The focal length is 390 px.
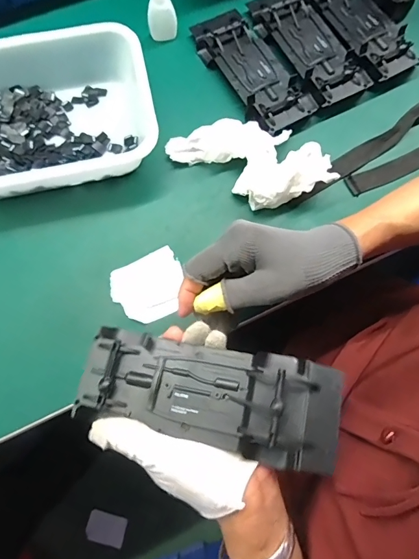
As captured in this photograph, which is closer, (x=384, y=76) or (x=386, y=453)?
(x=386, y=453)

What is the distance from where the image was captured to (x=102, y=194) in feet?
1.484

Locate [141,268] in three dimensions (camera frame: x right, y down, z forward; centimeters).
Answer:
(-7.5, -1.2, 42.7)

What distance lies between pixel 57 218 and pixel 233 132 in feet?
0.732

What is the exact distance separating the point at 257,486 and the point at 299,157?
32.8 centimetres

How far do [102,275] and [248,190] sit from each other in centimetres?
18.8

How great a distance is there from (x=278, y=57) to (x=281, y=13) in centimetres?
6.7

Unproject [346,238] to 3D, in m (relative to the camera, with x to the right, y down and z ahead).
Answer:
(0.117, -0.034, 0.330)

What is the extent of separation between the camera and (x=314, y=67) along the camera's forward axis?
0.474 m

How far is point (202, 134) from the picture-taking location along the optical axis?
45.1 cm

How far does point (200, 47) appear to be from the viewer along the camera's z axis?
50.1 cm

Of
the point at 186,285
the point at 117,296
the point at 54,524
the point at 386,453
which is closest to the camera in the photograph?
the point at 386,453

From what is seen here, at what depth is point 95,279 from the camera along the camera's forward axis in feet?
1.409

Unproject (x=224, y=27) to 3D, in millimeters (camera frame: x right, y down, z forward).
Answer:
(19, -320, 492)

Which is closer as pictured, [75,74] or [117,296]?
[117,296]

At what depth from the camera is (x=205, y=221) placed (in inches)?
17.52

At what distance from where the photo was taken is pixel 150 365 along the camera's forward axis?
302 mm

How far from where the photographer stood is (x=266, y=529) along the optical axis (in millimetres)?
281

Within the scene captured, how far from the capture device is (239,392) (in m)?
0.287

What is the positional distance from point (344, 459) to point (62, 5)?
0.641m

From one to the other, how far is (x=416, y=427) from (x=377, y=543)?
7.8 centimetres

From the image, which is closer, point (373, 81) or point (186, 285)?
point (186, 285)

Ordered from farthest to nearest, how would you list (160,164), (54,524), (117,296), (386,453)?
(54,524), (160,164), (117,296), (386,453)
